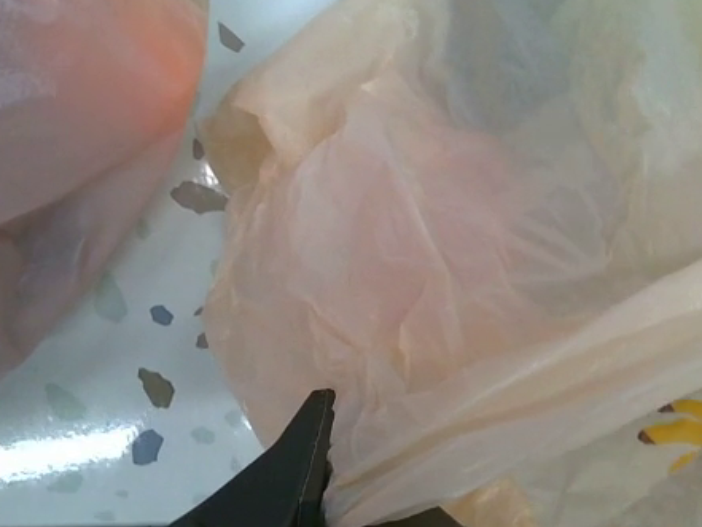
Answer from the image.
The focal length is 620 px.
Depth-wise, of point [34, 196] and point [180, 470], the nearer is point [34, 196].
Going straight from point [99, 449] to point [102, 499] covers two centimetres.
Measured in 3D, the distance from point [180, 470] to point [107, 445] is three centimetres.
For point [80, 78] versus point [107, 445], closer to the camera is point [80, 78].
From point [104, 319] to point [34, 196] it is ten centimetres.
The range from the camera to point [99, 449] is twenty-six centimetres.
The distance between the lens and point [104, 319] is twenty-six centimetres.
